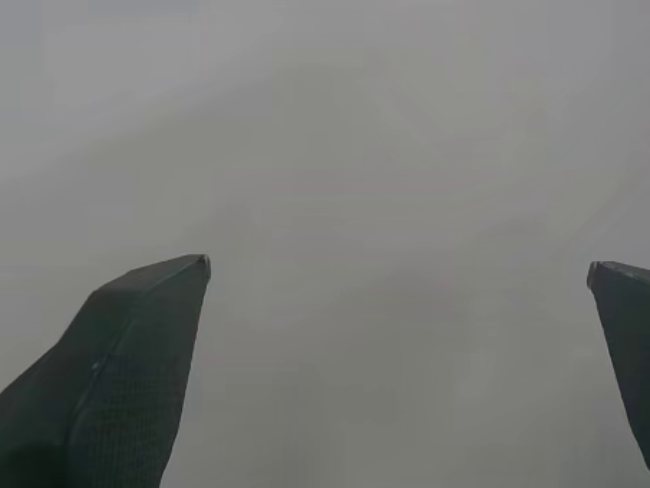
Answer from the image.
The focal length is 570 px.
Q: Estimate depth: point (191, 343). Report lengths in cm. Say it as you would aloud.
A: nine centimetres
Q: I need to know which is nearer the camera, point (601, 329) or point (141, 336).
A: point (141, 336)
Q: What's the z-distance of point (184, 312) from the camera? Report lengths in cm. Say it as you would aloud.
A: nine centimetres
